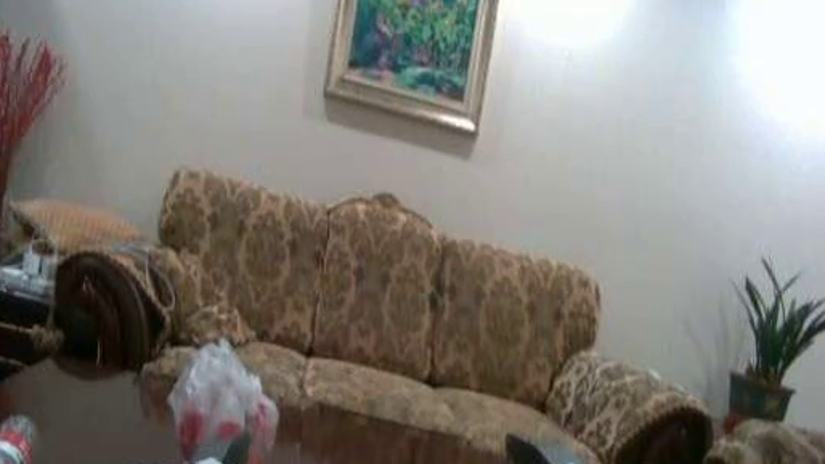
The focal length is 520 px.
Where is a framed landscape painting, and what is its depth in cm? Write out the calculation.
Location: (416, 8)
Edge pixels: (337, 14), (491, 39)
Size in the image = √((491 − 337)² + (39 − 14)²) = 156 px
Physical size ≈ 75.9 cm
Distance = focal length × physical size / size in the image = 520 × 75.9 / 156 = 253.0 cm
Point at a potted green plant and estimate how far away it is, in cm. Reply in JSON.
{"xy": [784, 328], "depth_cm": 241.0}
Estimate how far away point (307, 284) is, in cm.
229.5
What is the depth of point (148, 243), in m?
2.11
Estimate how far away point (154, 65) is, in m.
2.53
